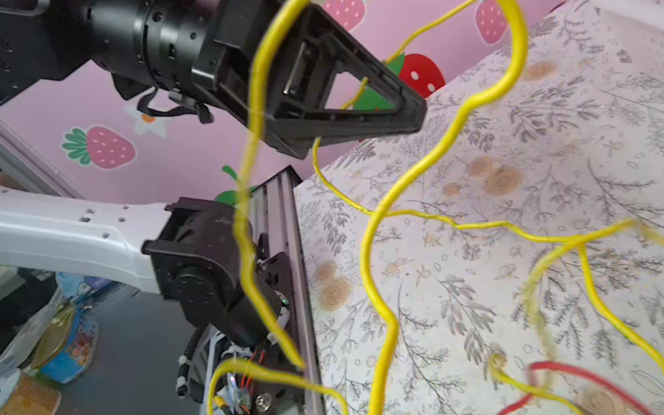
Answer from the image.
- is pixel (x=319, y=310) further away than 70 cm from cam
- no
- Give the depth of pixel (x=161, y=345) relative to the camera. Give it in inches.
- 21.7 in
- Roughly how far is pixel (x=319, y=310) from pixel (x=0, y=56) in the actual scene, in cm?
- 31.0 cm
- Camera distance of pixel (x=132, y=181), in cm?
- 68.9 cm
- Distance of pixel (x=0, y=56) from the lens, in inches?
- 10.0 in
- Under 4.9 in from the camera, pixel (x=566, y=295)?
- no
